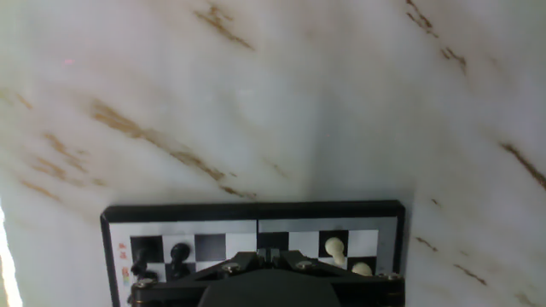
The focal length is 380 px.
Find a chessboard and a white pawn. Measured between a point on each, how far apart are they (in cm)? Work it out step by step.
Chessboard: at (220, 229), depth ~ 27.1 cm
White pawn: at (334, 246), depth ~ 27.5 cm
Difference in the image plane ~ 8.2 cm
Depth difference = 27.5 - 27.1 = 0.4 cm
Straight-line distance = sqrt(difference in the image plane**2 + depth difference**2) = sqrt(8.2**2 + 0.4**2) = 8.2 cm
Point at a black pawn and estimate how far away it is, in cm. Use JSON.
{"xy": [181, 250], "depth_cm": 26.9}
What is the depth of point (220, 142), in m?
0.268
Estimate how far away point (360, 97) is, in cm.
26.6
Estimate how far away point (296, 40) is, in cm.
25.2
